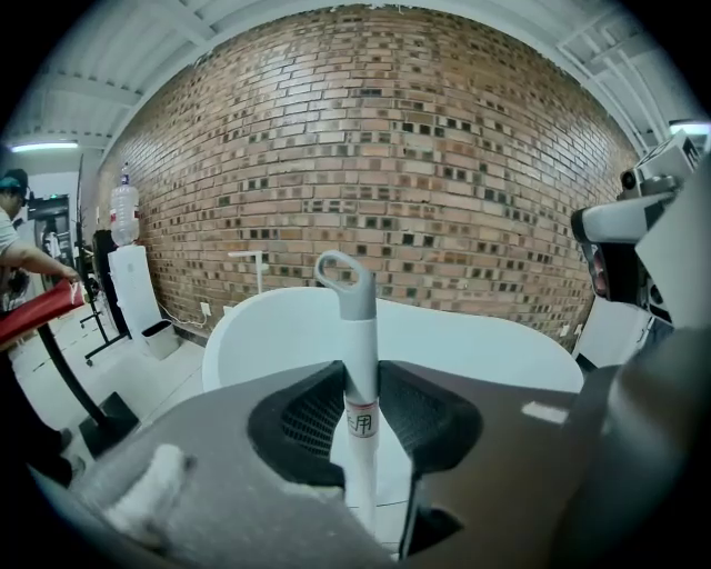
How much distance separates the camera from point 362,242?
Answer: 709 mm
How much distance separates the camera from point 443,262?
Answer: 700 mm
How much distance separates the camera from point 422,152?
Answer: 567 mm
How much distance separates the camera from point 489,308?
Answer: 742 mm
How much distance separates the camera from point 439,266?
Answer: 706 mm
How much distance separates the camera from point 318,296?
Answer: 685 mm
